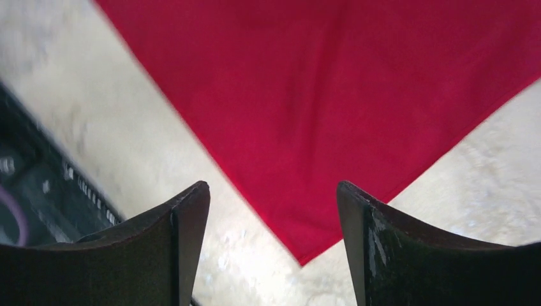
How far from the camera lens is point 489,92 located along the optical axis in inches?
12.70

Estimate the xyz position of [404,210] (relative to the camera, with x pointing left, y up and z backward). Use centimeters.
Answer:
(-15.1, -6.3, -32.5)

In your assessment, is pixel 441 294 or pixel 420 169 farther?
pixel 420 169

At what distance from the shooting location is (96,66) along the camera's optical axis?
34.1 cm

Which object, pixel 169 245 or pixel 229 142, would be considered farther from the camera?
pixel 229 142

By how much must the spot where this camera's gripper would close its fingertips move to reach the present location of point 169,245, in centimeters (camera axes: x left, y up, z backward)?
(3.5, -1.5, 5.5)

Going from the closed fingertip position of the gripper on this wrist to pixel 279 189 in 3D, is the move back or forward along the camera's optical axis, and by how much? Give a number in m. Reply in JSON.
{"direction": "forward", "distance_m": 0.182}

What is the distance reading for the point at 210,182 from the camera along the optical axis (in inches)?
13.16

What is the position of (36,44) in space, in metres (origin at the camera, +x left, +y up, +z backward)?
(0.300, 0.143, -0.344)

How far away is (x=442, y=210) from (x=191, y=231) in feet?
1.023

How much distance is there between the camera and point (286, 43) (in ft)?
1.091

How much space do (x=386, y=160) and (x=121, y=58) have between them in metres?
0.347

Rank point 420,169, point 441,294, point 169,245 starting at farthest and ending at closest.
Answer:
point 420,169
point 169,245
point 441,294

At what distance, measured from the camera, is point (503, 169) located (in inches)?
12.66

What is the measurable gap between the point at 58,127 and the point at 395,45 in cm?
42.5

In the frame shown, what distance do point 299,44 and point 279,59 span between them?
3.1 cm

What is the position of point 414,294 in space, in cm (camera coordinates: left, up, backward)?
(-3.5, -3.5, -7.0)

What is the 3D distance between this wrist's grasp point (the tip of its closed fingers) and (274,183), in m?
0.183

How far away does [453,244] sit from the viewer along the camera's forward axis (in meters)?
0.064

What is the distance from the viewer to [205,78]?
336 mm

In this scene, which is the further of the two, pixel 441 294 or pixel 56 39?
pixel 56 39

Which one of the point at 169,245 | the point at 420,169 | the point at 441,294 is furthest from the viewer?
the point at 420,169

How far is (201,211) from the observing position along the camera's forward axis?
135mm

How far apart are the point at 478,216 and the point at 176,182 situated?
361 mm

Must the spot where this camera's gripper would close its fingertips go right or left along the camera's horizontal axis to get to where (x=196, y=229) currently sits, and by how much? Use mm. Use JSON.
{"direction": "left", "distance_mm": 34}

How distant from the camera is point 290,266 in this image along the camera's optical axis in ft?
1.083

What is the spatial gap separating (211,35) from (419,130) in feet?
0.899
